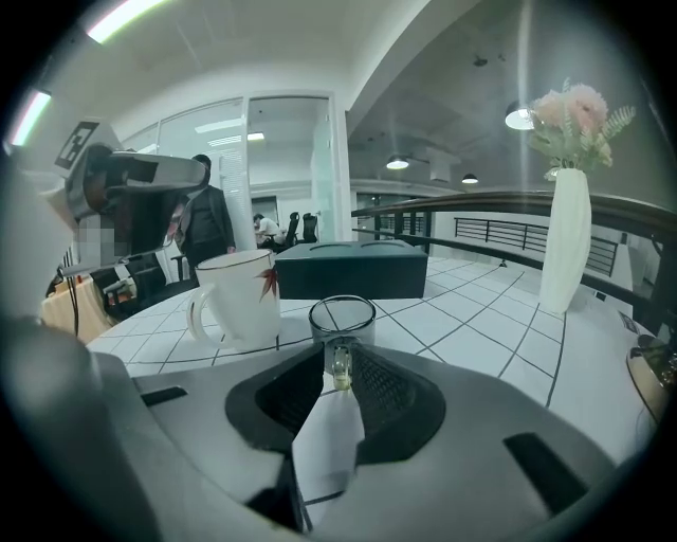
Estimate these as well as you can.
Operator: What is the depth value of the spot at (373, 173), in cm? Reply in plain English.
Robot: Seen from the camera, the spot at (373, 173) lies at a depth of 398.8 centimeters.
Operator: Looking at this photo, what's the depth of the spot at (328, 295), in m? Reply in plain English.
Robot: The distance from the camera to the spot at (328, 295) is 0.238 meters.
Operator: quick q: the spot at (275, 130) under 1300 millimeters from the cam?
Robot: no
